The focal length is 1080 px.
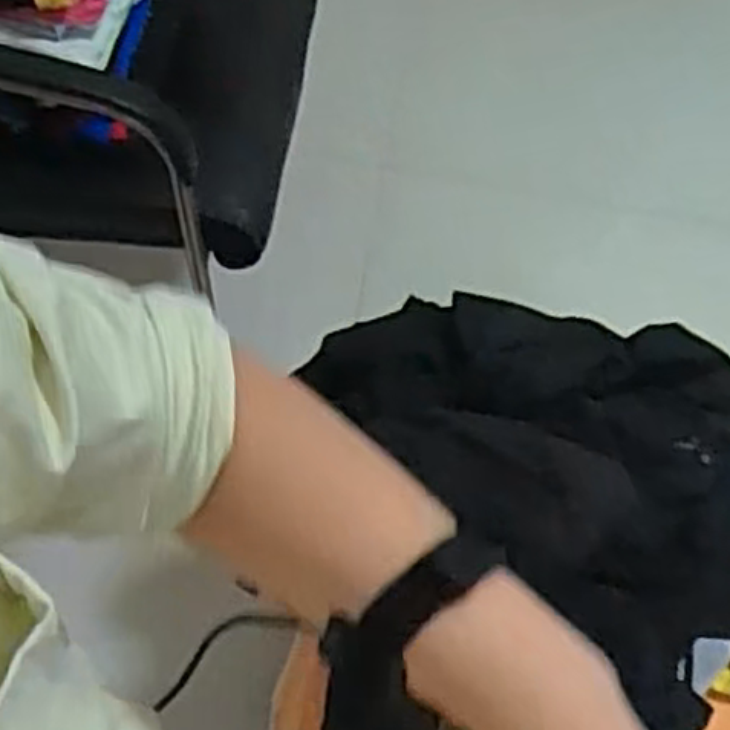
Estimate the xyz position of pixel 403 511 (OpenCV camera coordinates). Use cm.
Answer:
(1.4, 5.6, 40.5)

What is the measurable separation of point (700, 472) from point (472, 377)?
0.211 m

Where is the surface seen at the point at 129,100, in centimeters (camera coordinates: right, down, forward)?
(-23.6, -26.3, 109.3)

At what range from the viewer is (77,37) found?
1197 mm

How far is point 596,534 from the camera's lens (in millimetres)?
922

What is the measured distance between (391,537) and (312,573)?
0.035m

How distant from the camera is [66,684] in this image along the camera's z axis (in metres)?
0.271

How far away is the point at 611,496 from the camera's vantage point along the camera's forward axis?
3.013ft

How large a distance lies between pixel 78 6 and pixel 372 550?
3.151ft

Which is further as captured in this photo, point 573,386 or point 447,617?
point 573,386

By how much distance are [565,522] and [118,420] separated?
0.637m

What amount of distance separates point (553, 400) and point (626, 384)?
7.5cm

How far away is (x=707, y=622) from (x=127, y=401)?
2.315ft

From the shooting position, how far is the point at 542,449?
36.21 inches

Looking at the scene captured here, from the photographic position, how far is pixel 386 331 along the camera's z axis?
1.025m

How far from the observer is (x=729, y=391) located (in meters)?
0.950

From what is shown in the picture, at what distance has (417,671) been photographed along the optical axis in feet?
1.286

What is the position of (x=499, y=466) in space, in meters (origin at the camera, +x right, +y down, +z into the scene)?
(0.116, 0.087, 0.924)

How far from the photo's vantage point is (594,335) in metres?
0.984
